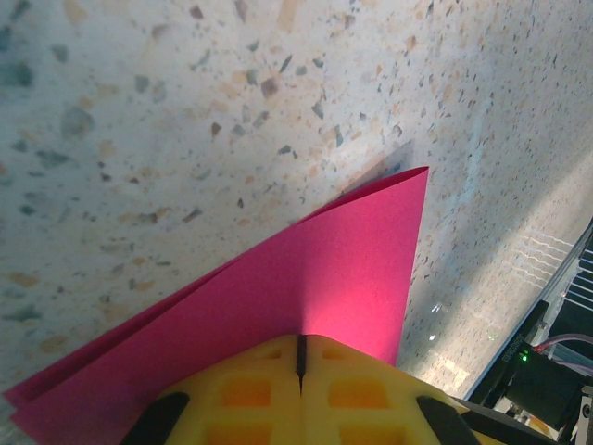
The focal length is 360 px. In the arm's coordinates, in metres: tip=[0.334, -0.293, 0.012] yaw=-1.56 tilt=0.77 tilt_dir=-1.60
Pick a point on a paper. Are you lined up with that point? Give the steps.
Paper: pixel (324, 269)
Spot straight below the gripper: (293, 347)
Gap right in the picture ≈ 0.008 m
Gap up in the picture ≈ 0.022 m
Picture right, in the arm's axes = (cos(yaw), sin(yaw)) = (cos(-1.56), sin(-1.56)) = (0.011, -1.000)
Picture up, in the arm's axes = (-sin(yaw), cos(yaw)) = (1.000, 0.011)
Move = gap right * picture right + gap up * picture up = 0.008 * (0.011, -1.000) + 0.022 * (1.000, 0.011) = (0.022, -0.008) m
New position = tip + move = (0.334, -0.293) + (0.022, -0.008) = (0.356, -0.301) m
Distance to move = sqrt(0.022^2 + (-0.008)^2) = 0.023 m
Lined up (within 0.02 m)? 0.023 >= 0.02, so no
